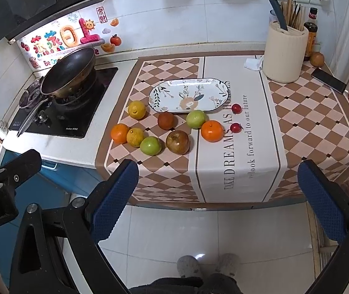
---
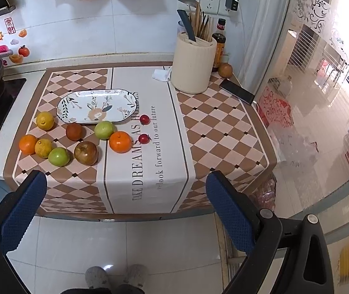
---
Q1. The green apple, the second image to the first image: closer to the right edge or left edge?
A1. Right edge

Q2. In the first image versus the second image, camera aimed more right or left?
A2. Left

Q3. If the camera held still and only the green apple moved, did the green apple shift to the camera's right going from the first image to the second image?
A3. No

